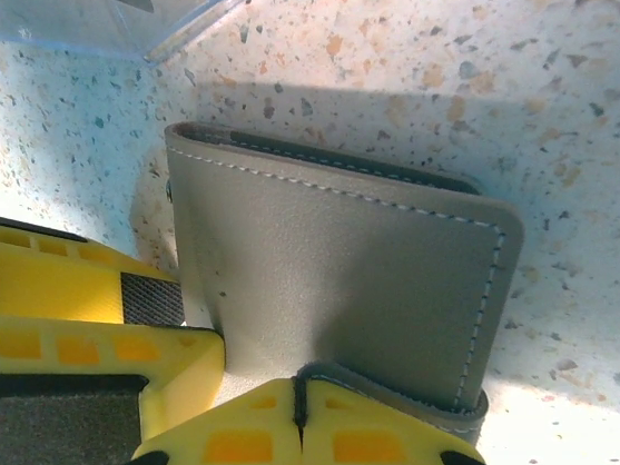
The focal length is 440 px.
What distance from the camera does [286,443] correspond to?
6.4 centimetres

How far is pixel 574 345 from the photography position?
84mm

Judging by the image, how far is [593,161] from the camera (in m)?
0.07

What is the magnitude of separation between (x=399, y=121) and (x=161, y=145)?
0.223ft

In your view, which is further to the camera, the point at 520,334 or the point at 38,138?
the point at 38,138

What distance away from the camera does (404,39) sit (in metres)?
0.08

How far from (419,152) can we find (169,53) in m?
0.07

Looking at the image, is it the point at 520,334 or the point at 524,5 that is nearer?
the point at 524,5

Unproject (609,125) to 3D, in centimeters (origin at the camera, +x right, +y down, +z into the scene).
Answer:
(4.6, -1.7, 6.8)

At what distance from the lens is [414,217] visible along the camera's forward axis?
2.91 inches

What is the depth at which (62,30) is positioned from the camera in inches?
2.89

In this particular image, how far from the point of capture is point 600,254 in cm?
7.6

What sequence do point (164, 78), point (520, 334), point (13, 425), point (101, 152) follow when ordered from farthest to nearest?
point (101, 152) → point (164, 78) → point (520, 334) → point (13, 425)

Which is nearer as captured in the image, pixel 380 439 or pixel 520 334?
pixel 380 439

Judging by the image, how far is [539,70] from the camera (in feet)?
0.23

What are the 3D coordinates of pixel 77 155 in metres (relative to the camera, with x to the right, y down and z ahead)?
(-0.077, -0.026, 0.141)

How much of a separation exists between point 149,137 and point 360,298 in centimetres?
7.7

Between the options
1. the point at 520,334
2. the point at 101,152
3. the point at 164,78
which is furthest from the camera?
the point at 101,152

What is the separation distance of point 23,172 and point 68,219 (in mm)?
27

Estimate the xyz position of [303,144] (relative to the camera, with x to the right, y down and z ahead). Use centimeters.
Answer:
(-0.2, -1.9, 9.6)

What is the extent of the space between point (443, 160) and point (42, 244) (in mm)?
112

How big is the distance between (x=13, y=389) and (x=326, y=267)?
0.186ft

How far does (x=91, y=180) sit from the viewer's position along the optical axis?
143mm
